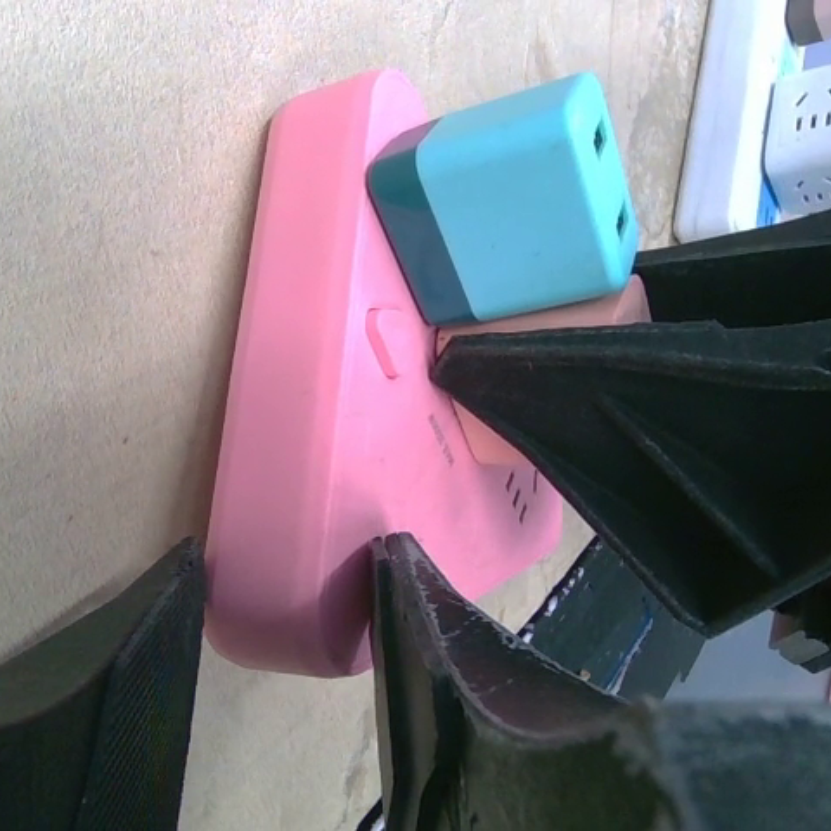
The physical width of the teal charger comes out to 0.048 m.
The pink socket strip at 350,468 has a depth from the camera of 0.146 m.
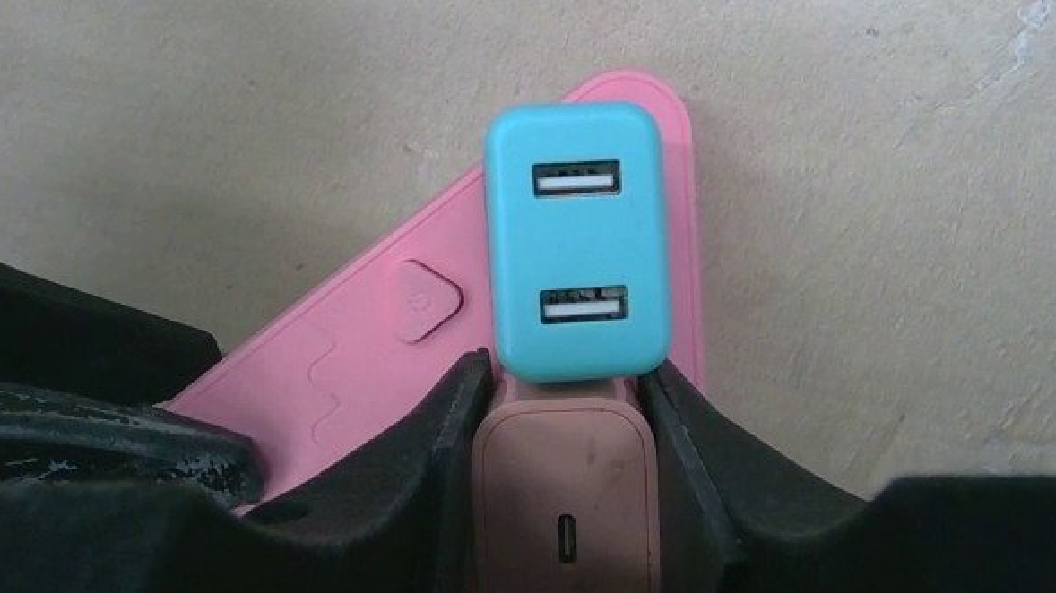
The physical width of the teal two-port plug comes out to 0.025 m.
The teal two-port plug has a depth from the camera of 0.110 m.
